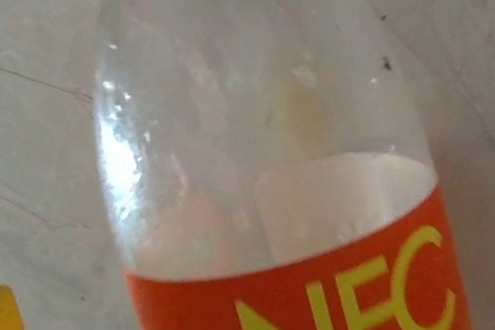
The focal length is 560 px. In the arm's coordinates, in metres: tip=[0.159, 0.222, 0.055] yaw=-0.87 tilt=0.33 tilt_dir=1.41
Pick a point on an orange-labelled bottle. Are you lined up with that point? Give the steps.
Orange-labelled bottle: at (292, 229)
Going straight down, the gripper lands at: (293, 313)
Error right in the image ≈ 0.003 m
Error up in the image ≈ 0.020 m
Image right, in the arm's axes = (cos(yaw), sin(yaw)) = (cos(-0.87), sin(-0.87)) = (0.645, -0.764)
Image up, in the arm's axes = (-sin(yaw), cos(yaw)) = (0.764, 0.645)
Move = error right × image right + error up × image up = 0.003 × (0.645, -0.764) + 0.020 × (0.764, 0.645) = (0.017, 0.011) m
New position = tip + move = (0.159, 0.222) + (0.017, 0.011) = (0.176, 0.233) m
Length of the move = √(0.017² + 0.011²) = 0.02025 m
Lined up (within 0.02 m)? 0.02025 ≥ 0.02, so no
